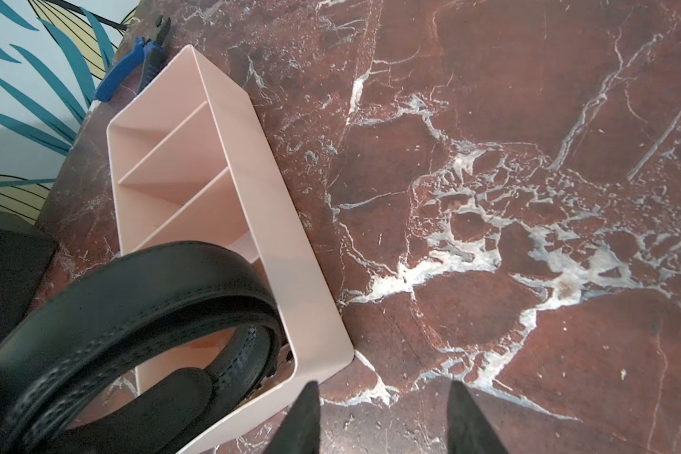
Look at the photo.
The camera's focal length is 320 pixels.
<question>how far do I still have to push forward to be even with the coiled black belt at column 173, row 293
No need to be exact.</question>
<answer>4 cm</answer>
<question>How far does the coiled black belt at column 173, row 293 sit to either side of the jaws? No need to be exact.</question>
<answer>left by 8 cm</answer>
